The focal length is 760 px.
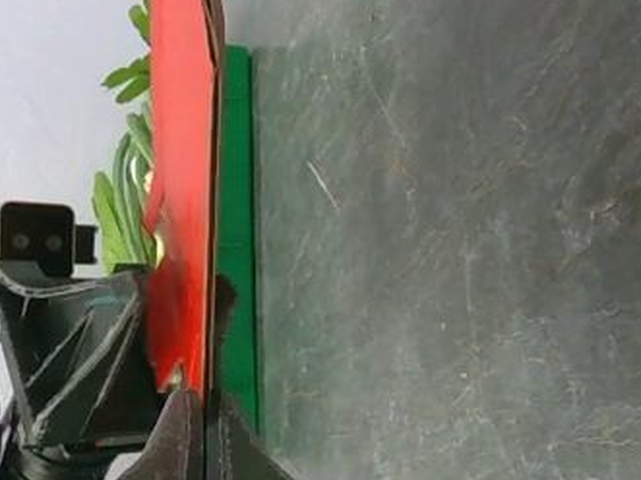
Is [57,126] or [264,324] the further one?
[57,126]

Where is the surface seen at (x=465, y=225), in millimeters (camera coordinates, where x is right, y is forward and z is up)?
(58, 320, 5)

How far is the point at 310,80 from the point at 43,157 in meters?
0.46

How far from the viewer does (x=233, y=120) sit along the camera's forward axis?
644 mm

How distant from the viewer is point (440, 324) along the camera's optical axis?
1.100ft

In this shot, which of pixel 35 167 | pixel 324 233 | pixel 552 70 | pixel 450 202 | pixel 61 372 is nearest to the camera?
pixel 552 70

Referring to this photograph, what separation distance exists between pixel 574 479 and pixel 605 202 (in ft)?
0.29

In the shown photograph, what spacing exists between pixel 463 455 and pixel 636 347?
0.11 meters

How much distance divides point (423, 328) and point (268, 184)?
0.28 m

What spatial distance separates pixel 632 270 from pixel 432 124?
0.14 metres

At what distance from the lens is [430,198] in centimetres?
34.9

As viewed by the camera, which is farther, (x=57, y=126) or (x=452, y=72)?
(x=57, y=126)

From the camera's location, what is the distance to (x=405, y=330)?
1.205 ft

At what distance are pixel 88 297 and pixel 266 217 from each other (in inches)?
12.62

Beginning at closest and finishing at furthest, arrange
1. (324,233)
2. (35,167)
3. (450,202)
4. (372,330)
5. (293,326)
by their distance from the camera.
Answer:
(450,202) → (372,330) → (324,233) → (293,326) → (35,167)

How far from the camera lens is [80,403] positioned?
11.00 inches

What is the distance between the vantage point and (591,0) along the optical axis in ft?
0.84

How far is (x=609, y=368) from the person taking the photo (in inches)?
9.36

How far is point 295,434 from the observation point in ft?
1.71

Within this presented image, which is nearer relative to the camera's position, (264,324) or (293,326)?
(293,326)

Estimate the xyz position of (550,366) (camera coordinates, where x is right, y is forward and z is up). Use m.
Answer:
(0.077, 0.264, -0.043)

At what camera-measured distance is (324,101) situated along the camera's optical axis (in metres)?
0.48

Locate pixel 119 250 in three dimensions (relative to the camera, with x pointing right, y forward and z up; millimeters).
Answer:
(-202, 744, -10)
